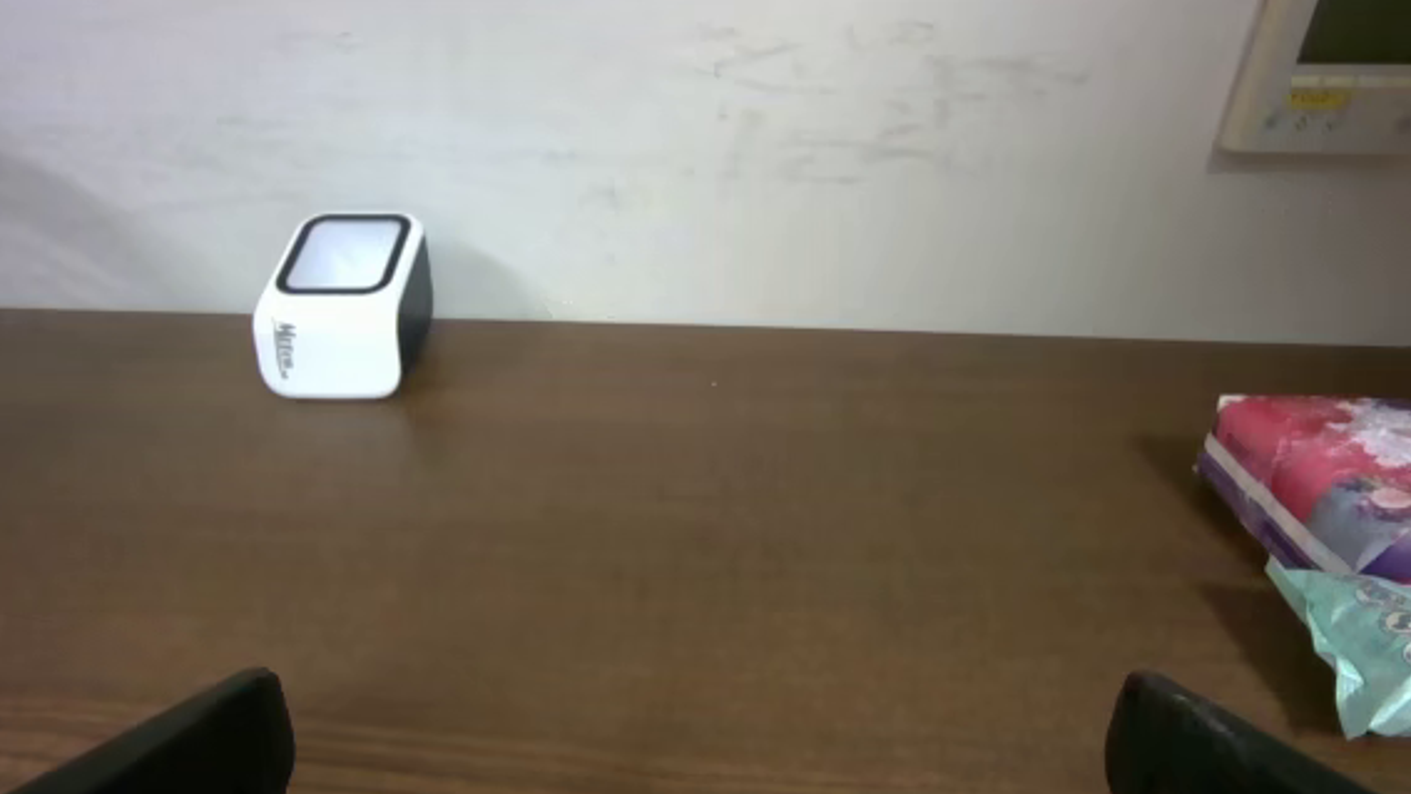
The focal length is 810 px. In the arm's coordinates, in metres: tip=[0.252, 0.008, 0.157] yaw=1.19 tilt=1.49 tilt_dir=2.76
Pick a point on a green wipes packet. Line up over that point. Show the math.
Green wipes packet: pixel (1399, 638)
Where the gripper would land: below the image
Offset right in the image ~ 0.252 m
Offset up in the image ~ 0.146 m
Image right, in the arm's axes = (cos(yaw), sin(yaw)) = (cos(1.19), sin(1.19)) = (0.372, 0.928)
Image up, in the arm's axes = (-sin(yaw), cos(yaw)) = (-0.928, 0.372)
Move = offset right * image right + offset up * image up = 0.252 * (0.372, 0.928) + 0.146 * (-0.928, 0.372) = (-0.042, 0.288) m
Goal = tip + move = (0.252, 0.008) + (-0.042, 0.288) = (0.210, 0.296) m
Length of the move = sqrt((-0.042)**2 + 0.288**2) = 0.291 m
Lined up before moving (within 0.02 m)? 0.291 >= 0.02, so no
